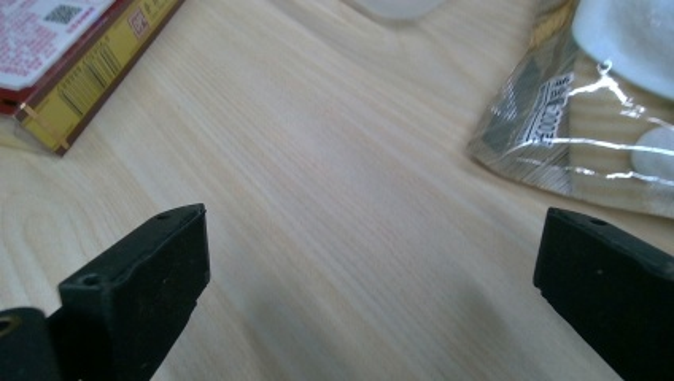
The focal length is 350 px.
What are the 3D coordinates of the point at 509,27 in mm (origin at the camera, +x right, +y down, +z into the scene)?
(90, -85, 179)

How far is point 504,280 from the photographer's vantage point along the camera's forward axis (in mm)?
114

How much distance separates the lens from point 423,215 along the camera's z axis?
4.95 inches

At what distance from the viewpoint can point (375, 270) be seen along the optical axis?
0.116 m

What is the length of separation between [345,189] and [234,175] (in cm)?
4.3

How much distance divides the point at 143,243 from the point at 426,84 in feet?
0.443

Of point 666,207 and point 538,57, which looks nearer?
point 666,207

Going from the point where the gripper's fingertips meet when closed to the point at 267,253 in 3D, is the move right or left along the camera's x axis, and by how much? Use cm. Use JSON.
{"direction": "left", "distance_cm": 3.2}

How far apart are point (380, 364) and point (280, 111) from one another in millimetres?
105

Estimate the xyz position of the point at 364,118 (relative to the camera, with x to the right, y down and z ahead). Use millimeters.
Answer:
(12, -31, 148)

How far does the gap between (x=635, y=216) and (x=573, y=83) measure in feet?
0.180

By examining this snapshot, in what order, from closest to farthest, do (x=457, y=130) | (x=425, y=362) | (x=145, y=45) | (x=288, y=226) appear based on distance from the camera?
(x=425, y=362) → (x=288, y=226) → (x=457, y=130) → (x=145, y=45)

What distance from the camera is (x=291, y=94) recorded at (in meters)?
0.155

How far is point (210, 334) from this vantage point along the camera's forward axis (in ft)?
0.347

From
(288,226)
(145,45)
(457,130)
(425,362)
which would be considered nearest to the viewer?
(425,362)

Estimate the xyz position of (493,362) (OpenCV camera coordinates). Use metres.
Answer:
(0.047, 0.051, 0.102)

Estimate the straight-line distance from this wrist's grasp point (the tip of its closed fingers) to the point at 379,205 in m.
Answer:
0.017

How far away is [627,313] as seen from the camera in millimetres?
64

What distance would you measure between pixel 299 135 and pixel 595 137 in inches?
4.37

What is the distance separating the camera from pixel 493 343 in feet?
0.344

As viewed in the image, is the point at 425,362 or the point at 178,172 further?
the point at 178,172

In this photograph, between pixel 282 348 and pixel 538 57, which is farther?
pixel 538 57

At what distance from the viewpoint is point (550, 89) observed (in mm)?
137

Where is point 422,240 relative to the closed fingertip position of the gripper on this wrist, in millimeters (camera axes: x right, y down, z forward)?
(21, 11, 8)

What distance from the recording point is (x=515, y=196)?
0.425 feet

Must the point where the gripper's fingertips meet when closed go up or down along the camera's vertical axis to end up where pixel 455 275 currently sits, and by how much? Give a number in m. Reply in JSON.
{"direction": "down", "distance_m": 0.022}

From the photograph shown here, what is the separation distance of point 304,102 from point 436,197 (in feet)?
0.230
